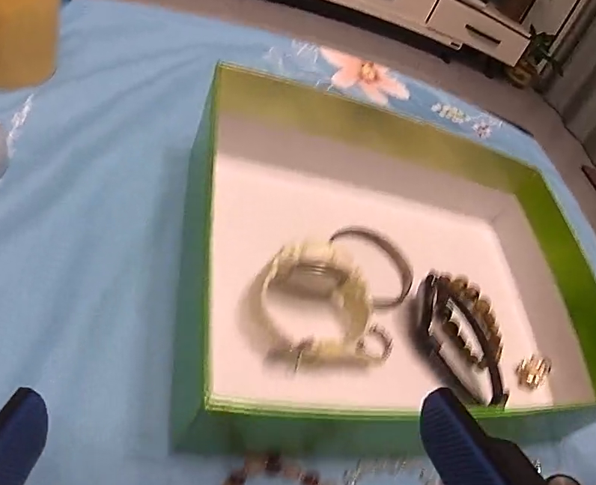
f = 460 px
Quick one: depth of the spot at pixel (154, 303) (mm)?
Its depth is about 225 millimetres.

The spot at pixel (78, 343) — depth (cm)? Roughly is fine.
Roughly 19 centimetres from the viewpoint.

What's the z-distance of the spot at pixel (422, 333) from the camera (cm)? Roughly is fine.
The depth is 27 centimetres.

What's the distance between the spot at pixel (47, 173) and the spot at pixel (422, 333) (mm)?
Roughly 246 millimetres.

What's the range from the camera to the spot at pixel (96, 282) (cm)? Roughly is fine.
I'd say 22 centimetres.

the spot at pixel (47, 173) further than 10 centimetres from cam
Yes

